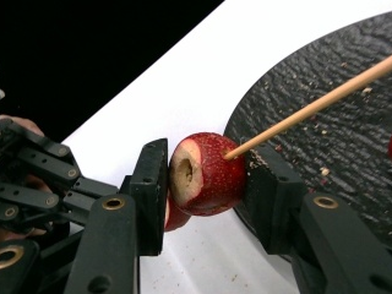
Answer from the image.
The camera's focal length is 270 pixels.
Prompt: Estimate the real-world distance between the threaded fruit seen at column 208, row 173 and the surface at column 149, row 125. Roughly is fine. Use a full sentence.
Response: The actual distance between the threaded fruit seen at column 208, row 173 and the surface at column 149, row 125 is close to 28 cm.

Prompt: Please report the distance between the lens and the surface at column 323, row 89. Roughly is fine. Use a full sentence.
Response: Measured from the camera, the surface at column 323, row 89 is 21 cm away.

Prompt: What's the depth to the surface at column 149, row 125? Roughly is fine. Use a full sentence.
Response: From the viewpoint of this photo, the surface at column 149, row 125 is 36 cm away.

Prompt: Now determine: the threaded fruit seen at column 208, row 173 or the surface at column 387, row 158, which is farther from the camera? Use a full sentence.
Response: Between the threaded fruit seen at column 208, row 173 and the surface at column 387, row 158, the object deeper in the scene is the surface at column 387, row 158.

